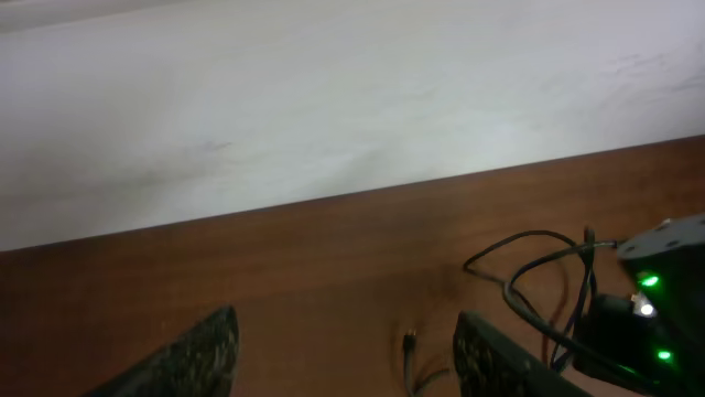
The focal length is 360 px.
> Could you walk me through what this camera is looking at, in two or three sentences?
A brown, wood-like surface stretches across the view, with a plain pale wall behind it. On the right is a dark device with glowing green lights and a tangle of black cables, and another cable end lies near the bottom centre. Two dark gripper fingertips poke in from the bottom edge.
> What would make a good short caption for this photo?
Black cables on a brown surface
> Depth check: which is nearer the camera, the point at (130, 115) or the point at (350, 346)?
The point at (130, 115)
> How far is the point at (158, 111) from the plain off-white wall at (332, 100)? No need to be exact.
0.20m
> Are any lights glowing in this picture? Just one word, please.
Yes
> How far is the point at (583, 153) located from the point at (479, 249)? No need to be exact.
0.26m
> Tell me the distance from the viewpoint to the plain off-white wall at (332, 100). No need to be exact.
0.43m
